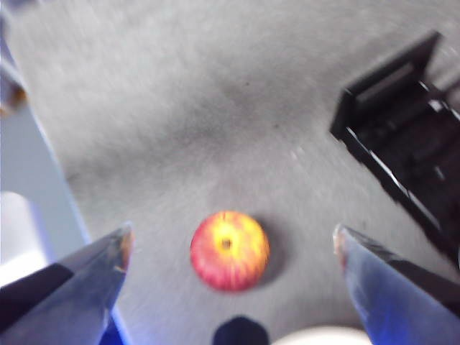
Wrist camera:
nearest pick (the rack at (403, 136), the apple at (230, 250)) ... the apple
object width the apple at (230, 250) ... 6.8 centimetres
